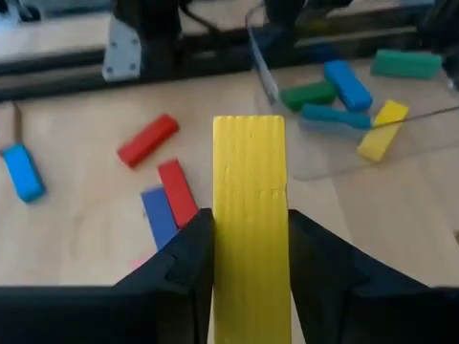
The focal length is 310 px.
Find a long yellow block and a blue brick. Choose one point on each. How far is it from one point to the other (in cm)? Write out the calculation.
Long yellow block: pixel (251, 314), depth: about 9.0 cm
Blue brick: pixel (27, 180), depth: about 34.2 cm
Difference in the image plane: about 22.6 cm
Depth difference = 34.2 - 9.0 = 25.2 cm
Straight-line distance = sqrt(difference in the image plane^2 + depth difference^2) = sqrt(22.6^2 + 25.2^2) = 33.8 cm
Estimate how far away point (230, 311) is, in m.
0.090
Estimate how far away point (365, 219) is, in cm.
30.4
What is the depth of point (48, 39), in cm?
49.6
